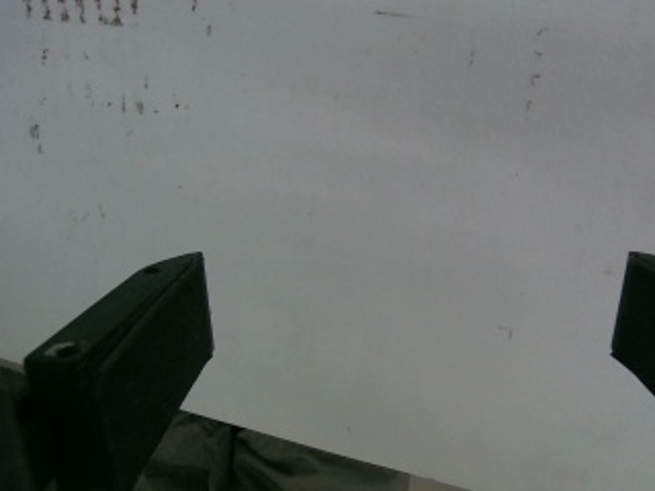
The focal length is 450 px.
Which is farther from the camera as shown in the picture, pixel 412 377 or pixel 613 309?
pixel 412 377

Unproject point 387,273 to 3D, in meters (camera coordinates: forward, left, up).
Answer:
(0.222, -0.031, -0.014)

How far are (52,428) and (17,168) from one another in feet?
0.908

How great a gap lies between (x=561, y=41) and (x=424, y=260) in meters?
0.110

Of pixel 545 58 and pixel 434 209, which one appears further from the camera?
pixel 434 209

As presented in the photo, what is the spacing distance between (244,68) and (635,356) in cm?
20.0

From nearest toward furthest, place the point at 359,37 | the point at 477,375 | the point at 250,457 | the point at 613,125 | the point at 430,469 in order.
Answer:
the point at 613,125
the point at 359,37
the point at 477,375
the point at 430,469
the point at 250,457

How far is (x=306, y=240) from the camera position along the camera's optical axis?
23.2 cm

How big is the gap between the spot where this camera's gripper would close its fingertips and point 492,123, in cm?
11.0

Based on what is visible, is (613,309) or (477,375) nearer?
(613,309)

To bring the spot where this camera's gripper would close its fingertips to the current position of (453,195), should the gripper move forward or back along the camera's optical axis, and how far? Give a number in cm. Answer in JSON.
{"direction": "forward", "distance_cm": 9.0}

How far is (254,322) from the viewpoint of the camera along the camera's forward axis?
0.257 meters

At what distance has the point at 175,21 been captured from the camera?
0.225 m

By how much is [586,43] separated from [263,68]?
0.142m

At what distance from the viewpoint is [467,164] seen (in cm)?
19.5

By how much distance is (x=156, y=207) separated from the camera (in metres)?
0.258

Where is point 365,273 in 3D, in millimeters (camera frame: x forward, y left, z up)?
(226, -20, -14)

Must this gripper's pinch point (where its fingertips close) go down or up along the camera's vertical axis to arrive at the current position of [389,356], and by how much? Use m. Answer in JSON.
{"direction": "down", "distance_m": 0.053}

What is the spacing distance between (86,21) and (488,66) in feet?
0.671

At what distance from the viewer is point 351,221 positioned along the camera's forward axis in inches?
8.71

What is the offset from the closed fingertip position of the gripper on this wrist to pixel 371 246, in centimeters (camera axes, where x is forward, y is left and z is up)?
(11.0, -0.3, 0.6)

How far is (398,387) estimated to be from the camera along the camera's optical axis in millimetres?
237

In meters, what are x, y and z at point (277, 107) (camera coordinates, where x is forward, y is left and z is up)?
(0.218, 0.024, 0.067)

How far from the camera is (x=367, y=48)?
19.7 centimetres

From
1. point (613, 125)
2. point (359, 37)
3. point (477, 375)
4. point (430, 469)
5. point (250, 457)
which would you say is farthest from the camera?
point (250, 457)

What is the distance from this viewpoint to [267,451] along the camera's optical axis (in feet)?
1.298

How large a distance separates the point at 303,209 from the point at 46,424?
0.570ft
